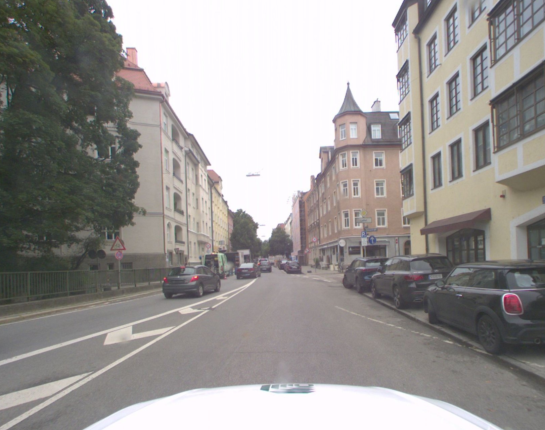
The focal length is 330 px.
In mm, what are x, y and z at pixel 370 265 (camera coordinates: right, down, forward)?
(4502, 2305, 14570)

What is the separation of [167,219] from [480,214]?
2891cm

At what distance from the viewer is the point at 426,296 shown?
769 centimetres

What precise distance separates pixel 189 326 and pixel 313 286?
12.5 meters

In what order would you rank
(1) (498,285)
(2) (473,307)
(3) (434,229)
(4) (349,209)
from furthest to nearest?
(4) (349,209) → (3) (434,229) → (2) (473,307) → (1) (498,285)

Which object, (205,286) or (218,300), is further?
(205,286)

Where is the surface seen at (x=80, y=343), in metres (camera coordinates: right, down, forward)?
(-3.79, 2.52, 6.27)

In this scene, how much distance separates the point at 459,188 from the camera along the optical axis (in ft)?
52.0

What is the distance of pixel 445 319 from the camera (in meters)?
6.55

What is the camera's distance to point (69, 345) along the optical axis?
606 cm

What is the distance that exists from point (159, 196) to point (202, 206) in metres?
18.3

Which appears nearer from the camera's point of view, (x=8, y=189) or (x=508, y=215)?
(x=508, y=215)

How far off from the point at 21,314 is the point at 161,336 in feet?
22.1

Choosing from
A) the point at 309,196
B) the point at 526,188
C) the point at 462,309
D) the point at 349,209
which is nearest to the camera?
the point at 462,309

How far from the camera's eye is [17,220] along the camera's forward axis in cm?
1723

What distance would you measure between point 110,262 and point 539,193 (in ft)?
105

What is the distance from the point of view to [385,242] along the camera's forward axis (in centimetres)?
3646

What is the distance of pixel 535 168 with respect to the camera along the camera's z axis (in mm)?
10344

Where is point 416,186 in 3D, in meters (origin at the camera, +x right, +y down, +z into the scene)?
(8.69, -1.59, 19.79)

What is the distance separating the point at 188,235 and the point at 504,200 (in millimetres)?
37450

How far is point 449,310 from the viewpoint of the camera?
6.36m

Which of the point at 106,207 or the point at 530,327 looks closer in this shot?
the point at 530,327

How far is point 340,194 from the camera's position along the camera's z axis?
37963mm
